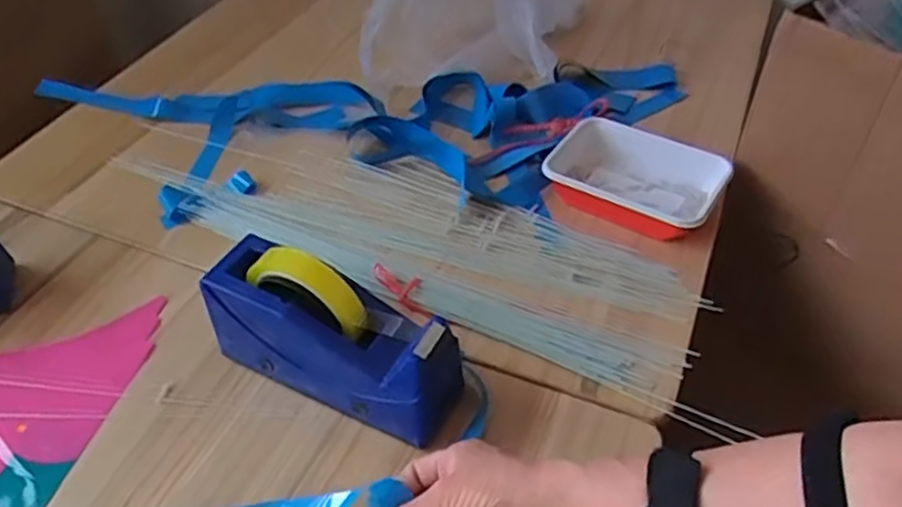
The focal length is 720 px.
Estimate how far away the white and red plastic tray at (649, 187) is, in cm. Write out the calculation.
Endpoints: (551, 151), (715, 206)
Real size ≈ 17.3 cm
Apparent size = √((715 - 551)² + (206 - 151)²) = 173 px
Depth = focal length · real size / apparent size = 720 · 17.3 / 173 = 72.0 cm
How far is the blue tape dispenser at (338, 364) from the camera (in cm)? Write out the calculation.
Endpoints: (201, 277), (456, 404)
Real size ≈ 22.2 cm
Apparent size = √((456 - 201)² + (404 - 277)²) = 285 px
Depth = focal length · real size / apparent size = 720 · 22.2 / 285 = 56.1 cm
